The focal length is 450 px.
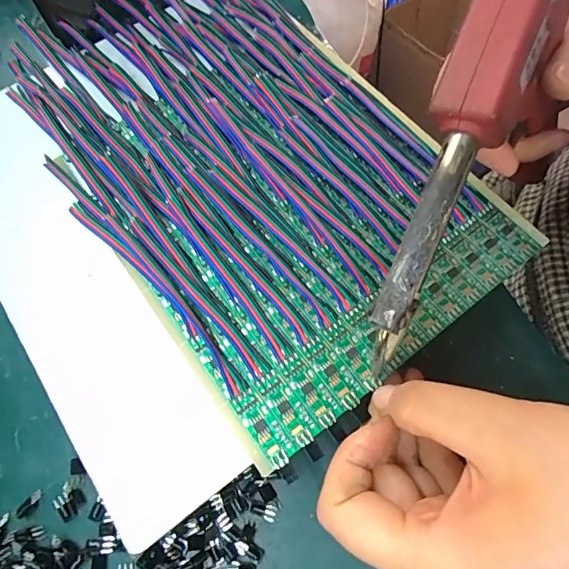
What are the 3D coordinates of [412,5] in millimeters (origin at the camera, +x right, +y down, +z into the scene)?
(301, -654, 1013)

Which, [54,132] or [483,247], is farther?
[54,132]

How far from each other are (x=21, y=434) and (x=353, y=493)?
16.6 cm

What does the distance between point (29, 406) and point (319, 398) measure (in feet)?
0.484

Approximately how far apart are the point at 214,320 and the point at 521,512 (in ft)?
0.438

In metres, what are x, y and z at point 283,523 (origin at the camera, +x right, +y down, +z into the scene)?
(0.000, 0.105, 0.201)

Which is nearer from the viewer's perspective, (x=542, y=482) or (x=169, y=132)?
(x=542, y=482)

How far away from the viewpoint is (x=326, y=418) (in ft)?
0.603

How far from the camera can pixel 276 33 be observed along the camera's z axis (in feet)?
0.836

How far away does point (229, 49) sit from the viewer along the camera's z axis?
25.4cm

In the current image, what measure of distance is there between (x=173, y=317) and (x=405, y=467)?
118mm

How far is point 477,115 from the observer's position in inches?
6.30

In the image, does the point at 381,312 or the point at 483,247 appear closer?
the point at 381,312

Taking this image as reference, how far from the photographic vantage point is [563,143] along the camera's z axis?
0.721ft

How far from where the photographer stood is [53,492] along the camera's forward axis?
212 mm

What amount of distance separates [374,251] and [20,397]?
19.0 centimetres

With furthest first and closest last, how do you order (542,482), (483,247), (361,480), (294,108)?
1. (294,108)
2. (483,247)
3. (361,480)
4. (542,482)

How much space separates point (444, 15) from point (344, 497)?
3.996 feet

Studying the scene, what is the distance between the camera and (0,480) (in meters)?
0.217

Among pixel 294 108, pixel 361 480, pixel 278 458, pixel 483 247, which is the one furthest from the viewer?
pixel 294 108

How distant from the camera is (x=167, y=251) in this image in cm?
21.8

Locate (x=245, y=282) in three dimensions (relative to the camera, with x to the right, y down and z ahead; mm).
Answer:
(-18, -1, 209)

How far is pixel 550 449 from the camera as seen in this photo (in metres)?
0.128
